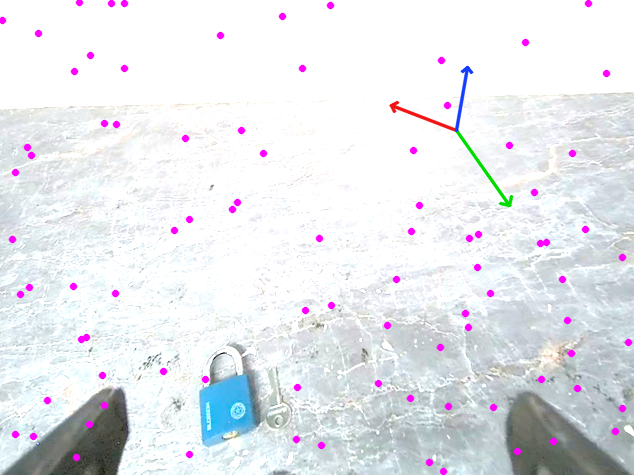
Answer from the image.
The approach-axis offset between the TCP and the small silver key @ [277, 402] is 130 mm.
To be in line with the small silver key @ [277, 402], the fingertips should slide 28 mm to the left.
